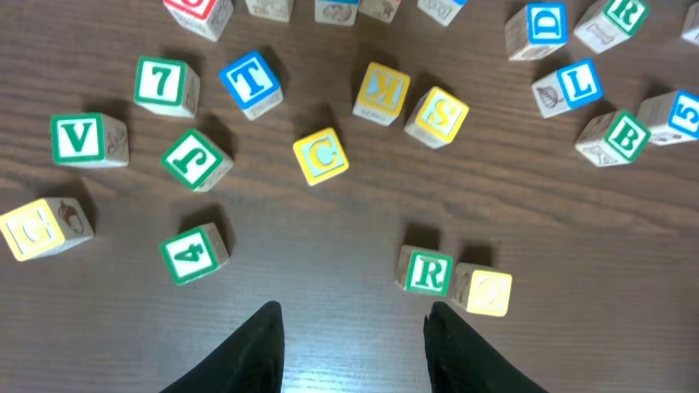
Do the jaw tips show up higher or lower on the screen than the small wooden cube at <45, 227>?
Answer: Lower
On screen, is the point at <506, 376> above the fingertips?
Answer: No
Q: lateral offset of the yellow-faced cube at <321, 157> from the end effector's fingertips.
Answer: Left: 2.0cm
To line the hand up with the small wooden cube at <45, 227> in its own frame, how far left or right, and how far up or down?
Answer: Left: 18.8cm / down: 4.0cm
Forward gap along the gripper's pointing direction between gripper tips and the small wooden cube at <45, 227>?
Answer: About 11.4cm
